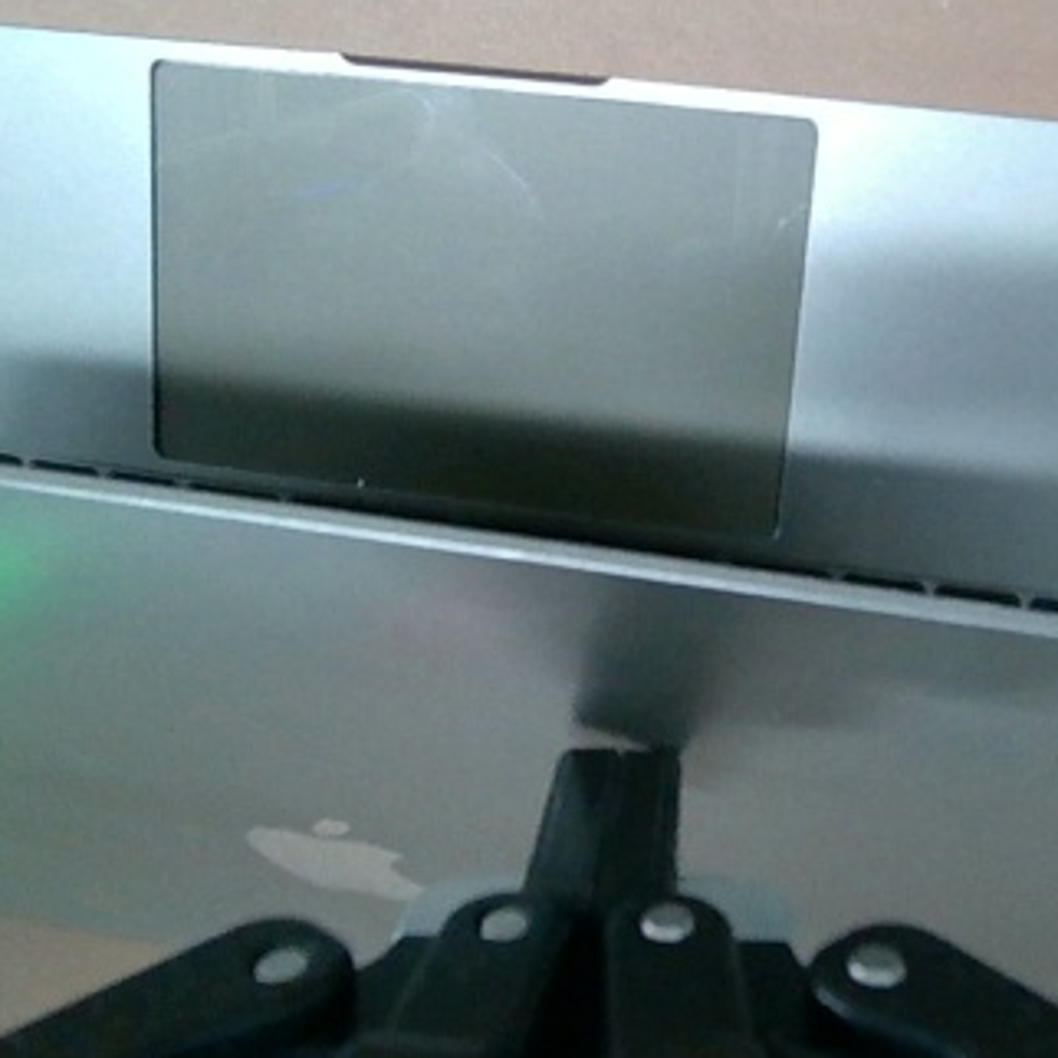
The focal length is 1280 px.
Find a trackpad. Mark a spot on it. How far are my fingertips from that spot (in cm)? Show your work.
Where the fingertips would meet: at (624, 829), depth ≈ 16.4 cm
Trackpad: at (474, 300), depth ≈ 25.6 cm
Ahead = object depth - fingertip depth = 25.6 - 16.4 = 9.2 cm
Right of the fingertips ≈ -3.6 cm
Down from the fingertips ≈ -7.3 cm
Total distance = sqrt(ahead^2 + right^2 + down^2) = sqrt(9.2^2 + (-3.6)^2 + (-7.3)^2) = 12.3 cm
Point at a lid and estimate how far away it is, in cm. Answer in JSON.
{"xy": [44, 694], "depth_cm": 18.5}
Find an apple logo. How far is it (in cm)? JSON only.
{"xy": [336, 855], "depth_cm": 20.3}
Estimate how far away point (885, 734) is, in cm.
15.3
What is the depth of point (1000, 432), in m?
0.25
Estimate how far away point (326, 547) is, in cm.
14.8
